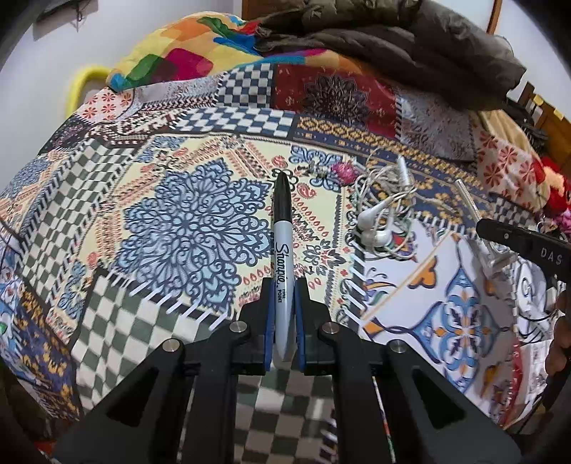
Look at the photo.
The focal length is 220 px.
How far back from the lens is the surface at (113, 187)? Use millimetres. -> 172
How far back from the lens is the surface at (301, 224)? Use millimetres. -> 159
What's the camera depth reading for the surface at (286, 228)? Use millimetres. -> 138
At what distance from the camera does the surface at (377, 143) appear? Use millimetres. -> 224
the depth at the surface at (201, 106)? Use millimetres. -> 326
